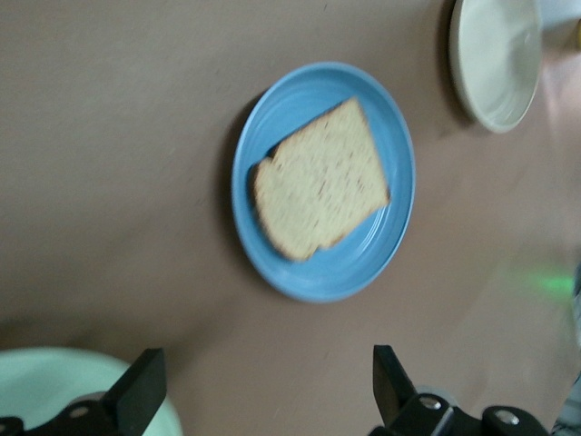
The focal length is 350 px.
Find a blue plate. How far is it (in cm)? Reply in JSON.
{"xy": [338, 272], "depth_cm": 33.2}
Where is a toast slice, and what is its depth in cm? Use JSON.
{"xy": [321, 182], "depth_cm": 30.5}
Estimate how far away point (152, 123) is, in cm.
24.1
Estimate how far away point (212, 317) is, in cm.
28.0
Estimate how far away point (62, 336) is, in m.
0.22
